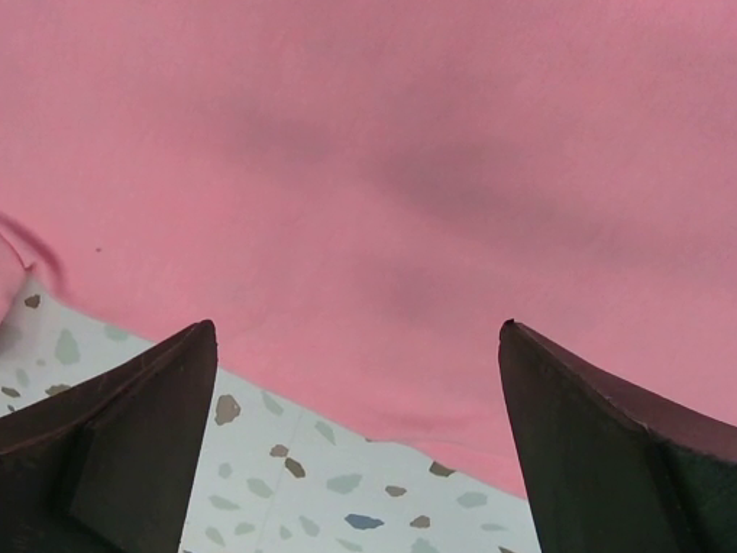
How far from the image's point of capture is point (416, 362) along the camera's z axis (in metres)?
0.245

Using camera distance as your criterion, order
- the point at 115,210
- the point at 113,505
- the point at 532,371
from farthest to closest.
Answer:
the point at 115,210, the point at 532,371, the point at 113,505

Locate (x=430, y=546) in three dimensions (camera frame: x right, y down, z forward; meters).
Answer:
(0.033, 0.141, 0.299)

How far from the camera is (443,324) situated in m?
0.234

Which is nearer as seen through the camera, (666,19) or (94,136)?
(666,19)

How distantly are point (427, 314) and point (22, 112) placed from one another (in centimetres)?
17.8

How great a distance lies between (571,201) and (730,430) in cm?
13.2

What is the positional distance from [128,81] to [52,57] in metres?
0.030

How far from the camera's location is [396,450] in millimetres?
271

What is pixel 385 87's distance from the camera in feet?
0.633

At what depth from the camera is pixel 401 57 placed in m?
0.188

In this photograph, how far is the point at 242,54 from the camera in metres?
0.194

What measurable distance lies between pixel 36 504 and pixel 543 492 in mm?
90

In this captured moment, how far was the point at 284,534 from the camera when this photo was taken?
312mm

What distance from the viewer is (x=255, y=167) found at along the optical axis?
213 mm

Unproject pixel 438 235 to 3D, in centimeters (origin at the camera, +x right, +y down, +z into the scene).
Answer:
(2.6, -1.6, 21.6)

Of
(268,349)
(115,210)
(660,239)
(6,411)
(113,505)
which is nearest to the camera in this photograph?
(113,505)

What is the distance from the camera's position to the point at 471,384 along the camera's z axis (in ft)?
0.807

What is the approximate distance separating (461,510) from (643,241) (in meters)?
0.159

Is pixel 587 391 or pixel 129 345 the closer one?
pixel 587 391

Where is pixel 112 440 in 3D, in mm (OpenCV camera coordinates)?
(-39, 25, 87)

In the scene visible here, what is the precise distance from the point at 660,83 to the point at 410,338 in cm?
13.0

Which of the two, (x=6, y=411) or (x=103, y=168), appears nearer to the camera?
(x=103, y=168)
